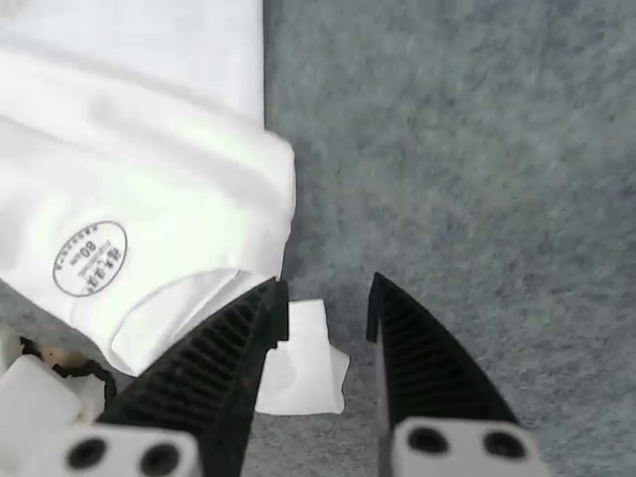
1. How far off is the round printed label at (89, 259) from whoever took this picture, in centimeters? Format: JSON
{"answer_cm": 19.4}
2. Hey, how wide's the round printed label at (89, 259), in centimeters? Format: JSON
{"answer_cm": 2.6}
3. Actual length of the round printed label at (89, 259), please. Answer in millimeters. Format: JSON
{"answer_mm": 40}
